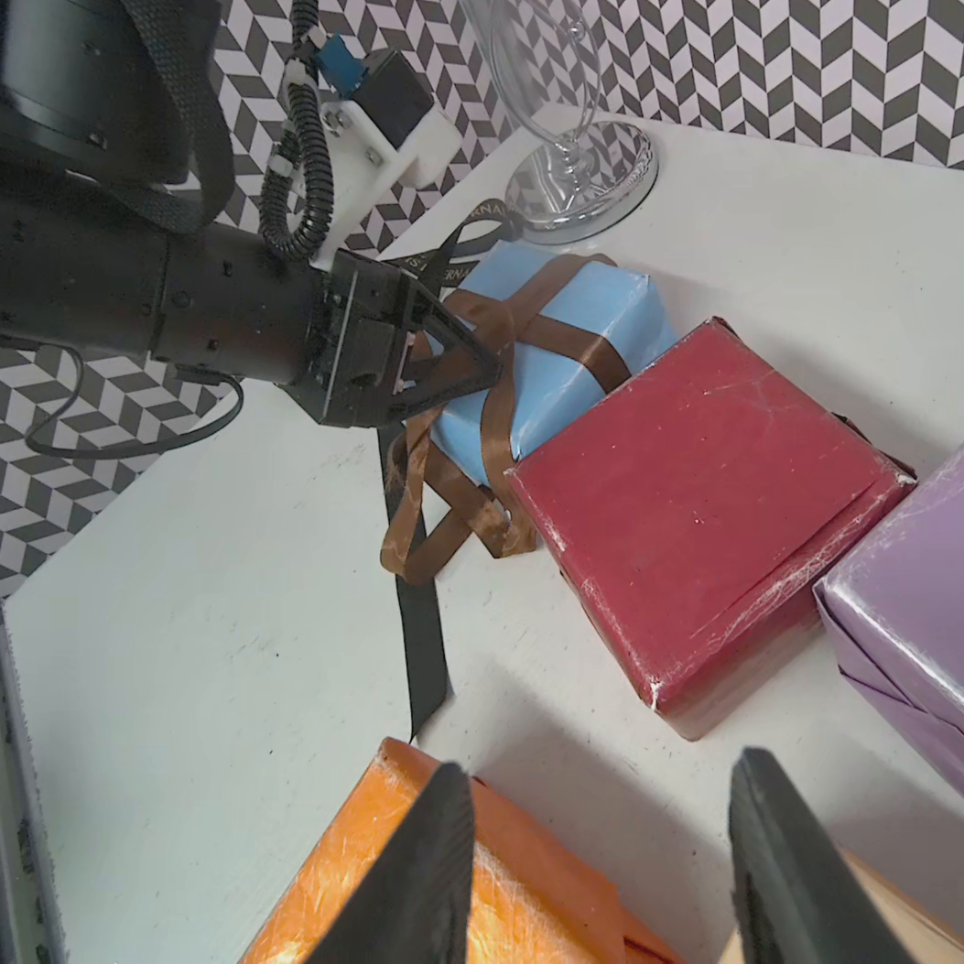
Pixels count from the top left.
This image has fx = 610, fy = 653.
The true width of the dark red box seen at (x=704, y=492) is five inches.
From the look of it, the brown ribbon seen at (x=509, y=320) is fifteen inches from the camera.
